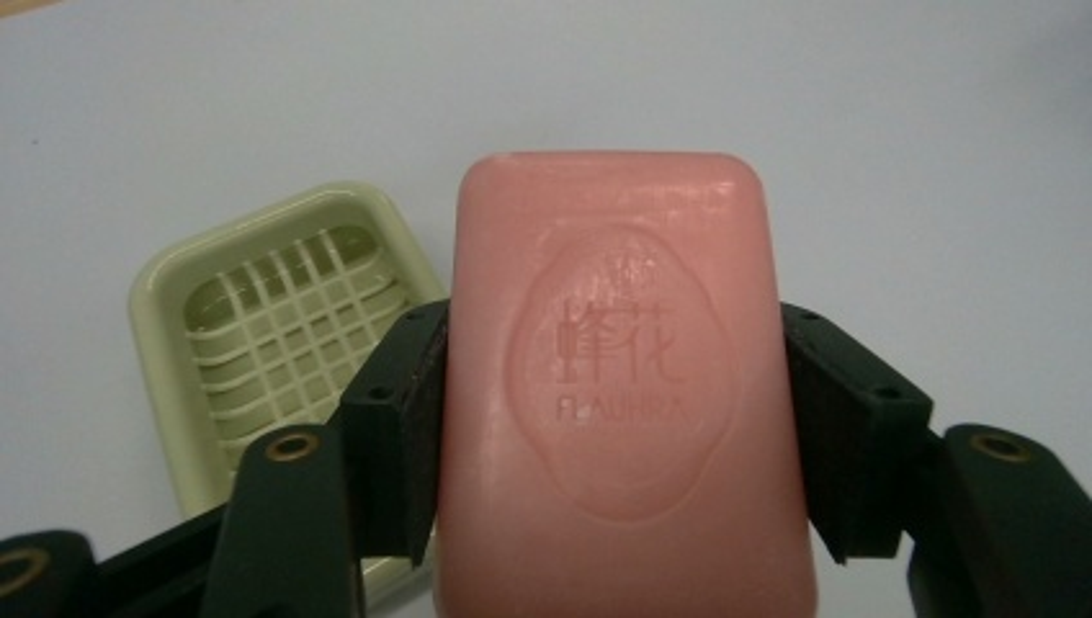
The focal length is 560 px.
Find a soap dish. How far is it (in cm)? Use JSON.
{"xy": [276, 336], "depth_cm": 17.8}
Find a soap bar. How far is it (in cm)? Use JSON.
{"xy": [624, 387], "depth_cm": 6.8}
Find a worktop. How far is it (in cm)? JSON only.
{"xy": [902, 155], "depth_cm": 24.1}
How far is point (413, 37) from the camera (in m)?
0.267
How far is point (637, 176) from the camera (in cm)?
7.6
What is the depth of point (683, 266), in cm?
7.2
